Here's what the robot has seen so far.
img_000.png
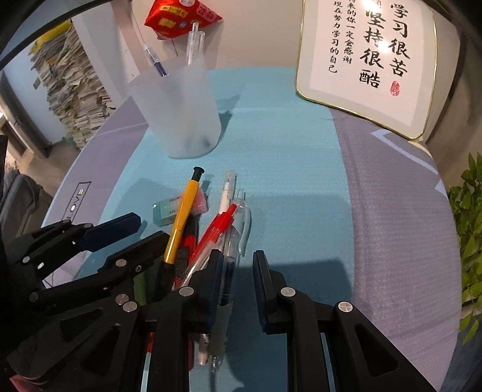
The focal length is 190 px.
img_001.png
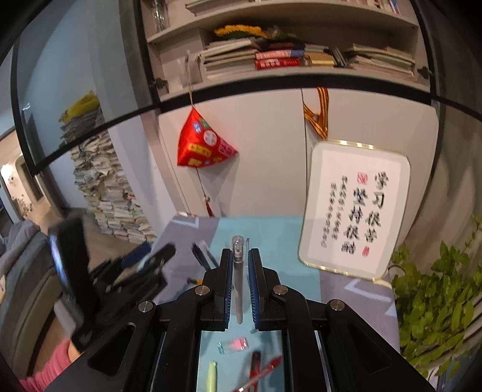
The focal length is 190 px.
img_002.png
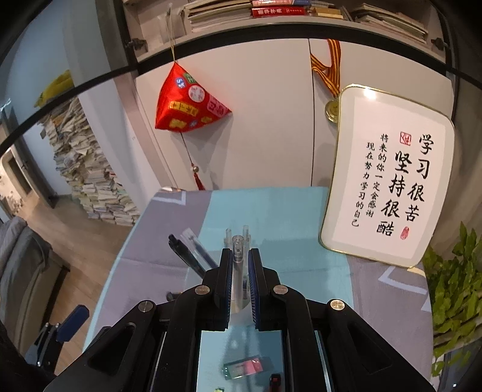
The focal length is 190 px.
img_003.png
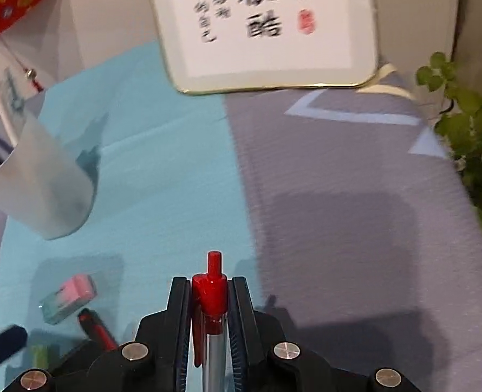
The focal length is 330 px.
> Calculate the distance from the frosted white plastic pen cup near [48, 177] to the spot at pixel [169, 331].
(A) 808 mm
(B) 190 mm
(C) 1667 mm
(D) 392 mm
B
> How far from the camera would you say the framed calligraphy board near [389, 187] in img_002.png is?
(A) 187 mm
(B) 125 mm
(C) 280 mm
A
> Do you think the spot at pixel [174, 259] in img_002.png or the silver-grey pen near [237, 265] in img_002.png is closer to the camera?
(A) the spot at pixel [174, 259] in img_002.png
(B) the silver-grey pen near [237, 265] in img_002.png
B
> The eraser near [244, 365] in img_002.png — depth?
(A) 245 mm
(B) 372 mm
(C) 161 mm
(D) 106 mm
C
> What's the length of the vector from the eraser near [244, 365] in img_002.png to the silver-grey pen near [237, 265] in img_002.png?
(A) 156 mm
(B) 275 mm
A
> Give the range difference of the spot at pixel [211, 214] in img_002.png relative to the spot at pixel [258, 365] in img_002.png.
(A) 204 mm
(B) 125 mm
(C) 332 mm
A
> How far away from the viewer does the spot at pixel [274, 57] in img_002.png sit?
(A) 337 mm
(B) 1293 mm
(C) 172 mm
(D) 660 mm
A
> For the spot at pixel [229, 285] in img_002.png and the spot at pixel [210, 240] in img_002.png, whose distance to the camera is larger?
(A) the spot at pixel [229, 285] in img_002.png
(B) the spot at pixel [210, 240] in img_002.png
B
